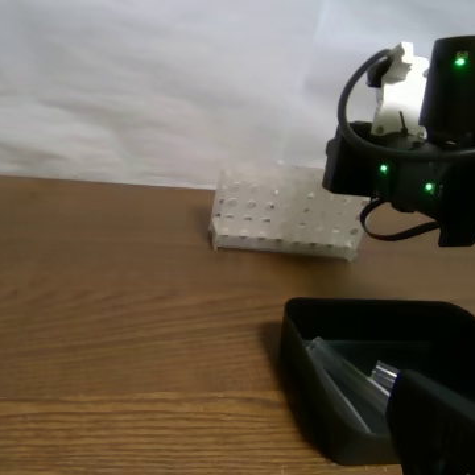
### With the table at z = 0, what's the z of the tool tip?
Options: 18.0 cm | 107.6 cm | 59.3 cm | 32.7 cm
18.0 cm

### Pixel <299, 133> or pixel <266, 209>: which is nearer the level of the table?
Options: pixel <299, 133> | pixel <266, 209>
pixel <266, 209>

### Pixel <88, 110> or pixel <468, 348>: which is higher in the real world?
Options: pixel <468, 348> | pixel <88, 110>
pixel <88, 110>

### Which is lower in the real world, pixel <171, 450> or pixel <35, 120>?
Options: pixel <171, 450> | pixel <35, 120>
pixel <171, 450>

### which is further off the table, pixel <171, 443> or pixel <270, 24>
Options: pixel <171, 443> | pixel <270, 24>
pixel <270, 24>

